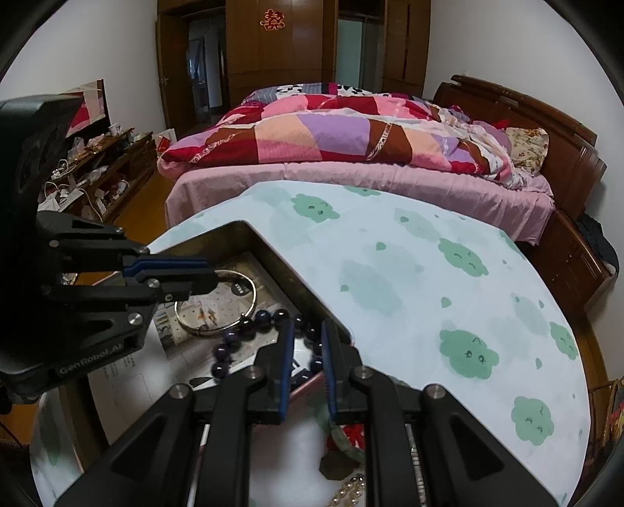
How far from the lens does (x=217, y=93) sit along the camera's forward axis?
11.391 ft

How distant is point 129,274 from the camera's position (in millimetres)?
109

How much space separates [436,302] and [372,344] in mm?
78

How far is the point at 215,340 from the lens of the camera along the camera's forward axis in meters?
0.170

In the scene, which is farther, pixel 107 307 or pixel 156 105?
pixel 156 105

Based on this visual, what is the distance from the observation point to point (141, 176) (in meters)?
1.583

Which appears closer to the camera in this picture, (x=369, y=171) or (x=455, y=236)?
(x=455, y=236)

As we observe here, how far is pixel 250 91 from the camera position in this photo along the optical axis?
2.344 meters

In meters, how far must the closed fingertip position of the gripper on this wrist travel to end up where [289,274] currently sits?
0.052

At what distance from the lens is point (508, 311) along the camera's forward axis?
0.588 feet

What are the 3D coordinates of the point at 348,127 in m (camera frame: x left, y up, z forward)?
(-0.154, 0.484, 0.721)

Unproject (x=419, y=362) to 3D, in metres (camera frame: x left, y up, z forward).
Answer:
(-0.089, -0.075, 0.160)

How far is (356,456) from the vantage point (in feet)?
0.353

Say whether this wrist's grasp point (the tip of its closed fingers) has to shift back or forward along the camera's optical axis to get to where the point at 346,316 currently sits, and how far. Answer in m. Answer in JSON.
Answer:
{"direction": "forward", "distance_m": 0.062}

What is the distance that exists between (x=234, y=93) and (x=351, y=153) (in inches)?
103.23

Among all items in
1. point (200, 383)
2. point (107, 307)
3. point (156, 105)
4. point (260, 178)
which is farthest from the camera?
point (156, 105)

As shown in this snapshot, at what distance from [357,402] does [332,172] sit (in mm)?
744

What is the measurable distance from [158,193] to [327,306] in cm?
191.1

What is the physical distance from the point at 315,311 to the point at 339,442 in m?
0.090

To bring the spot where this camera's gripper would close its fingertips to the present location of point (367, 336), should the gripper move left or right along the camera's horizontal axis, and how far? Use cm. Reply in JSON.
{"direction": "right", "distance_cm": 4.9}

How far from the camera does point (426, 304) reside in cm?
19.6

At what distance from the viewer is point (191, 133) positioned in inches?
111.21

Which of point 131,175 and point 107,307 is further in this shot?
point 131,175

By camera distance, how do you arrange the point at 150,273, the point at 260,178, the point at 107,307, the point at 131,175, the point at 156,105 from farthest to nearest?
the point at 156,105, the point at 131,175, the point at 260,178, the point at 150,273, the point at 107,307

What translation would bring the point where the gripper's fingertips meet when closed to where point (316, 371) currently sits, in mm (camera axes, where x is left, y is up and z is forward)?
(-7, -34, 21)

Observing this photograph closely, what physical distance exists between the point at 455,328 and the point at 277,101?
1097 millimetres

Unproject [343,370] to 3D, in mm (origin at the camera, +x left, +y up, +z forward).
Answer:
(-14, -37, 79)
